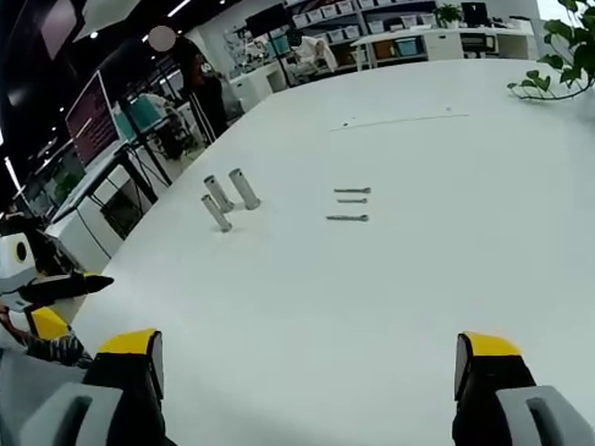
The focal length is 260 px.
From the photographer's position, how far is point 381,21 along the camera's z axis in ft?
11.78

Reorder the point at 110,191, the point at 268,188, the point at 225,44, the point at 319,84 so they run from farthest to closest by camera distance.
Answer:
the point at 225,44
the point at 110,191
the point at 319,84
the point at 268,188

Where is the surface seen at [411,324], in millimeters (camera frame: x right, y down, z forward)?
(90, 80, 181)

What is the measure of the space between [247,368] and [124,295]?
0.968ft

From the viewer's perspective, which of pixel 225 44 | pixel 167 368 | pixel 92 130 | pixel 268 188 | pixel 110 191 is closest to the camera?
pixel 167 368

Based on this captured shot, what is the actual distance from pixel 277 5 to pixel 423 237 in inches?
154.75

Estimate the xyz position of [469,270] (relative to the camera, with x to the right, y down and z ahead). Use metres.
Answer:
(0.152, 0.042, 0.190)

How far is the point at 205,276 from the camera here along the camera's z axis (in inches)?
12.49

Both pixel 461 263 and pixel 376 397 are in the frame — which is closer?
pixel 376 397

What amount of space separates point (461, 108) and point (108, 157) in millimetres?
854

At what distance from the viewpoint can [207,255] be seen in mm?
349

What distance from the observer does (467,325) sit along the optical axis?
0.517 feet

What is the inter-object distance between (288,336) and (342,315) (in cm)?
5.1

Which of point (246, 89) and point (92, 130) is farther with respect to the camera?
point (246, 89)

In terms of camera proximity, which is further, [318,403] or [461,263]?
[461,263]

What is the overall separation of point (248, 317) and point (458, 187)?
0.913 ft

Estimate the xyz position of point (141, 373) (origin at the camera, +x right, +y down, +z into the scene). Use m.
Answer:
(-0.054, 0.052, 0.067)

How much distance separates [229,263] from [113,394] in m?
0.27

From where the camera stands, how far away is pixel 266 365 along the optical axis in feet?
0.65

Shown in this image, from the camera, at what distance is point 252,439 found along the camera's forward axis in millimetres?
149

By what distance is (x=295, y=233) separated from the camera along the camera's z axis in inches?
12.36

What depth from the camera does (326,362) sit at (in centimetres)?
18.5

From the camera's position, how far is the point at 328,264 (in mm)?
260
